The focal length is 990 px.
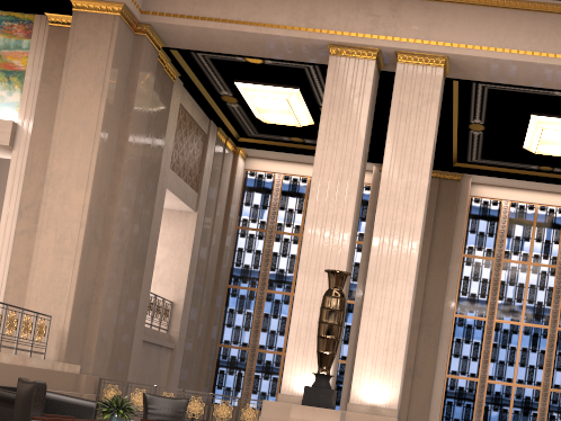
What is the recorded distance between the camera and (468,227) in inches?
855

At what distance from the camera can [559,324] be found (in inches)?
824

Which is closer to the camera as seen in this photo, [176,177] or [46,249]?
[46,249]

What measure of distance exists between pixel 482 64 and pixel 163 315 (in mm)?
8051

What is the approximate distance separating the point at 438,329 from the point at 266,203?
16.0ft

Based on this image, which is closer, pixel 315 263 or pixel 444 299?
pixel 315 263

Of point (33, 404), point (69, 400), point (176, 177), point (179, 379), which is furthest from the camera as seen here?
point (179, 379)

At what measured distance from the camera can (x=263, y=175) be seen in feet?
74.7

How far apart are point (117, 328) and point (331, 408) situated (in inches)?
188

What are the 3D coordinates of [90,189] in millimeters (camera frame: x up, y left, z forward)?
(268, 2695, 14691)

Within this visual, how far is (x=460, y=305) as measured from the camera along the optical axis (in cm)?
2139

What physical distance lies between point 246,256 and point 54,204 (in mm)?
8162

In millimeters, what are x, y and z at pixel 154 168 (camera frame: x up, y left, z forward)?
(682, 2099, 17282)

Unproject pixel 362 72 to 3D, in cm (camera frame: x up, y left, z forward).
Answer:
(203, -123, 1512)

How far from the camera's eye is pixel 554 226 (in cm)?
2141

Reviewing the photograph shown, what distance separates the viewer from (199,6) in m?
15.6

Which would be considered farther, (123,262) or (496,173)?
(496,173)

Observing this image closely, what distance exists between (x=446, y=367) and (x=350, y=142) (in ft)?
26.4

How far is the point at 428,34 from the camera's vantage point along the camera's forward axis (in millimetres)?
14896

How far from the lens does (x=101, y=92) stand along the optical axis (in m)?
15.0

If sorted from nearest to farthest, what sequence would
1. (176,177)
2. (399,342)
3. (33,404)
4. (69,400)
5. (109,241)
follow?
(33,404)
(69,400)
(399,342)
(109,241)
(176,177)

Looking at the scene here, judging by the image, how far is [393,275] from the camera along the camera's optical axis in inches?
566

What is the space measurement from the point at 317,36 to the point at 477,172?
7.19m
